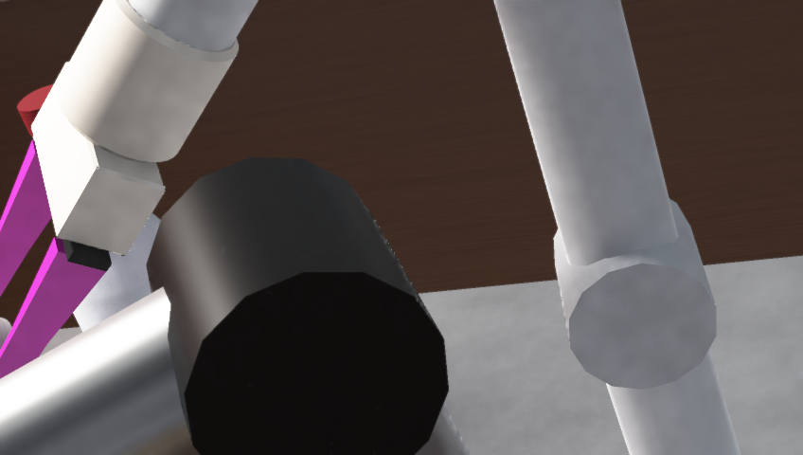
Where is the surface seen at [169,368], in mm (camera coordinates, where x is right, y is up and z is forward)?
(-65, -39, 507)

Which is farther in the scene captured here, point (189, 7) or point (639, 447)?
point (639, 447)

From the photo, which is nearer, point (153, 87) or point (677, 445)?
point (153, 87)

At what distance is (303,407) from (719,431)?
459 millimetres

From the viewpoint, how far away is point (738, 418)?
1074 mm

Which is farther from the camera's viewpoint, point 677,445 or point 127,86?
point 677,445

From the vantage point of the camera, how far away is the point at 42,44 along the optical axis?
185.25 inches

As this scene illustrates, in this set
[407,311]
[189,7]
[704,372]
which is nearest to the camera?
[407,311]

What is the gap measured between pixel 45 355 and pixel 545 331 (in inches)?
28.01

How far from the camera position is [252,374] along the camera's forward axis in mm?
483

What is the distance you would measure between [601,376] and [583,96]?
0.471 feet

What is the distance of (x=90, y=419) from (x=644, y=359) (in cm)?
40.2

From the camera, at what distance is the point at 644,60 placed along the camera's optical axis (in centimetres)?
351.8

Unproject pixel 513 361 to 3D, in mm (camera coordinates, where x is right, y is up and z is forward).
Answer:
(74, -88, 1198)

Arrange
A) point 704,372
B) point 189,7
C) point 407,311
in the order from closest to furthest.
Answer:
point 407,311 < point 189,7 < point 704,372

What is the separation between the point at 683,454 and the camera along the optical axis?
903 millimetres

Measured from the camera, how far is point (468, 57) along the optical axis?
149.24 inches

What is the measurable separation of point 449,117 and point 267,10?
3.138 feet

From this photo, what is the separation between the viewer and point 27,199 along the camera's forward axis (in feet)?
2.90

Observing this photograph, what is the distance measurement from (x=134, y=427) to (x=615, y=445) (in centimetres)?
61.8

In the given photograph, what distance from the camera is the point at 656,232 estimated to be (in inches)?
33.34

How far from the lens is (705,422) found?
899 millimetres

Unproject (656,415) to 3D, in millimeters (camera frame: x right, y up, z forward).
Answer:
(125, -92, 892)
